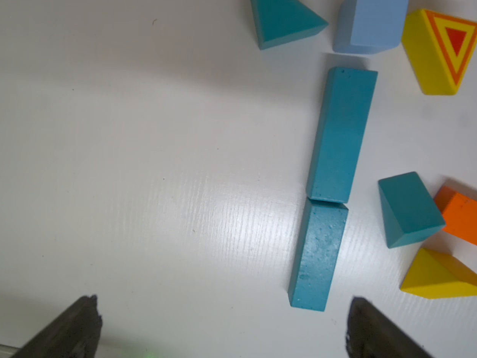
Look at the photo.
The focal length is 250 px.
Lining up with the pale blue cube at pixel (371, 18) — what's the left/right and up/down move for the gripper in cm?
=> 8.8 cm to the right / 9.3 cm up
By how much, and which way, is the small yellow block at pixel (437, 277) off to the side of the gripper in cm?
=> 16.1 cm to the right
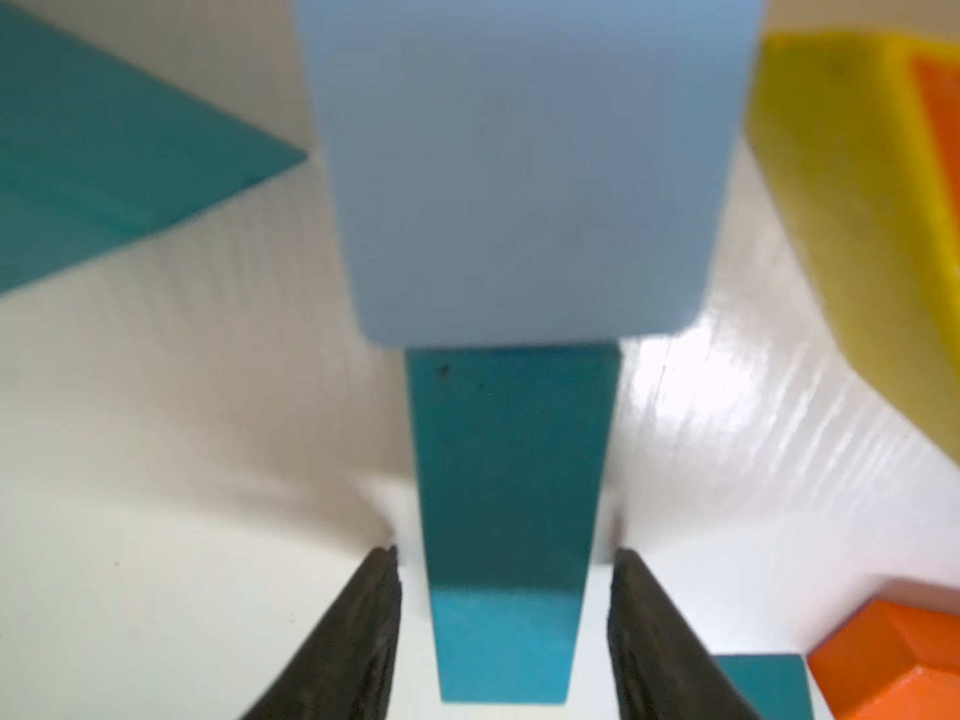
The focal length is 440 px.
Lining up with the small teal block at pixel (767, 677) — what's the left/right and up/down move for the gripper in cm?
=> 6.3 cm to the right / 3.1 cm down
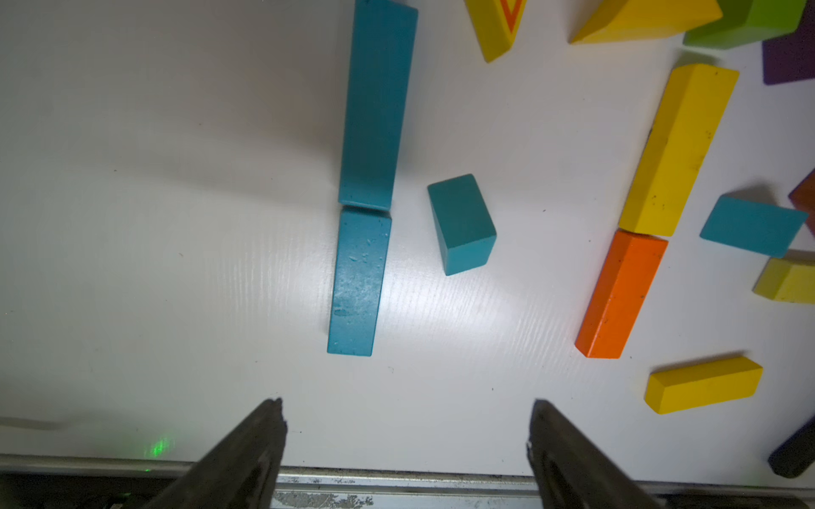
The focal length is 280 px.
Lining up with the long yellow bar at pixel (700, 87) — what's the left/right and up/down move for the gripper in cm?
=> 16.5 cm to the right / 9.4 cm up
